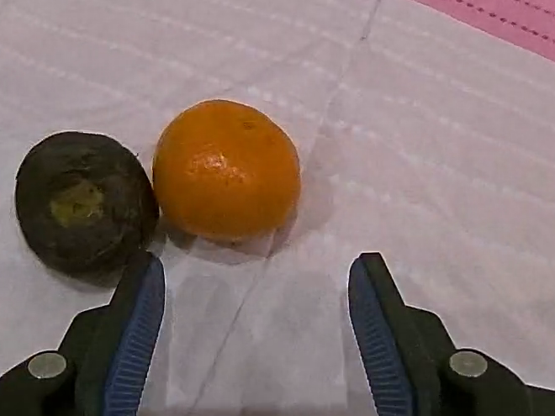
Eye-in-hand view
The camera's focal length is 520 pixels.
Which way do you tap the wrinkled dark fruit seen at [87, 208], right or left in this view, to close the gap between it and the dimpled orange mandarin seen at [227, 170]?
right
If the dimpled orange mandarin seen at [227, 170] were in the middle of the frame, which direction, right or left, would the camera turn to put the wrinkled dark fruit seen at [87, 208] there instead?
left
